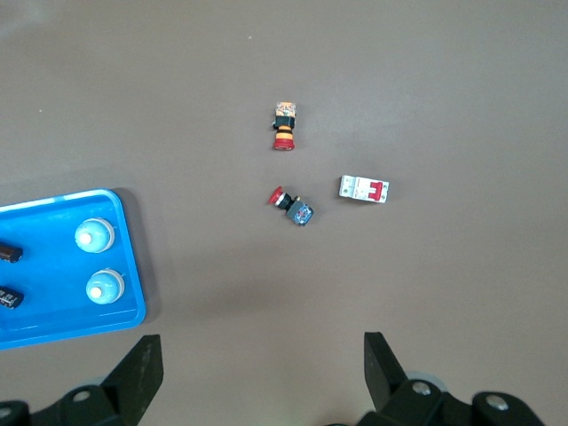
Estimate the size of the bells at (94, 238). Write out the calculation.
Actual size ≈ 6.1 cm
Endpoints: (94, 218), (94, 252)
Size in the image = 252 - 218 = 34 px
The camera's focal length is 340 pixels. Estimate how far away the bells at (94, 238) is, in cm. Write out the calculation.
Depth = focal length · actual size / size in the image = 340 · 6.1 / 34 = 61.0 cm
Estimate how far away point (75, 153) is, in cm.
63.3
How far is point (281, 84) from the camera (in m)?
0.61
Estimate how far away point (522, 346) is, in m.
0.65
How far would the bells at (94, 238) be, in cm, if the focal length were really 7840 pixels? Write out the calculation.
Depth = focal length · actual size / size in the image = 7840 · 6.1 / 34 = 1406.6 cm
